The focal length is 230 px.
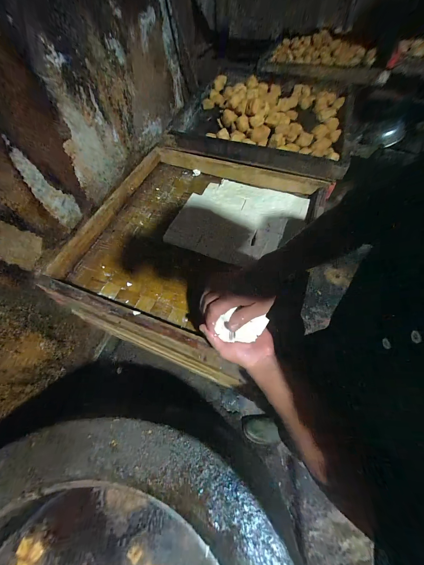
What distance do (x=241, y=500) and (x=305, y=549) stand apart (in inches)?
26.71

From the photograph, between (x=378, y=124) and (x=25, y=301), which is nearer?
(x=25, y=301)

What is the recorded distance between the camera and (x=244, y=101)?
0.76 meters

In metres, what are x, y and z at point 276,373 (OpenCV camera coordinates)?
(0.107, 0.151, 0.377)

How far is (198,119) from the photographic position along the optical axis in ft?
2.94

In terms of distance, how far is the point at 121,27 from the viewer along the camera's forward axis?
0.91 metres

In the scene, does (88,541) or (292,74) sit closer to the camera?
(88,541)

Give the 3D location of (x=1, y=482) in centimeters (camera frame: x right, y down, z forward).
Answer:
(-52.0, 49.3, 55.9)

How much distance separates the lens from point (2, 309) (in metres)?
0.80

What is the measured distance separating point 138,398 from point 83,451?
725 mm

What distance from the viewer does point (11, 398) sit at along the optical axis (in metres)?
0.94

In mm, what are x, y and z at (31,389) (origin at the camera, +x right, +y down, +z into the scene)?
(-812, 483, 1022)

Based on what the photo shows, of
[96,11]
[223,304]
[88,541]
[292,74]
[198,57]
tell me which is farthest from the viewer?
[198,57]

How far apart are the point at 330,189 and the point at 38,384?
1421 mm

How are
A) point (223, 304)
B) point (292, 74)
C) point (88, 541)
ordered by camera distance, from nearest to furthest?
point (223, 304) → point (88, 541) → point (292, 74)

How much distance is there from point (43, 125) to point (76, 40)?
31.9 cm

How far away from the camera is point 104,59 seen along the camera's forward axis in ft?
2.85

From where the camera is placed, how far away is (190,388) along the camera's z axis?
124.5cm

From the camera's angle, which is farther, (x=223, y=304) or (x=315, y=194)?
(x=315, y=194)

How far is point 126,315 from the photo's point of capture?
0.49 meters

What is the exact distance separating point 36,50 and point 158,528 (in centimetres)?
145.3

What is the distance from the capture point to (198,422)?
1.10 meters

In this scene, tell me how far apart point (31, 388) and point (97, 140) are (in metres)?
1.12
